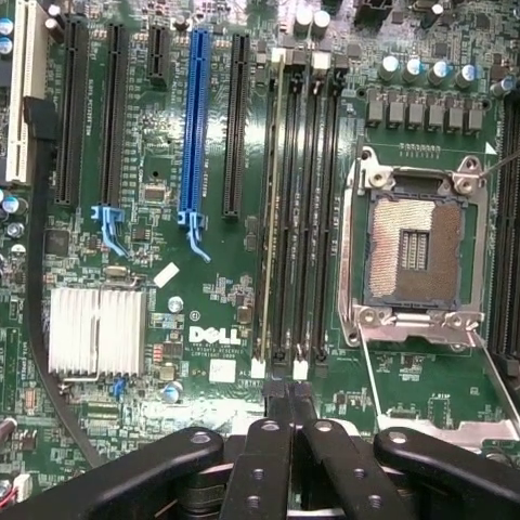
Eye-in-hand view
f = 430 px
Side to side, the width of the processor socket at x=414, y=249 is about 1.9 inches.
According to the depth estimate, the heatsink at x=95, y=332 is 8.2 inches from the camera.
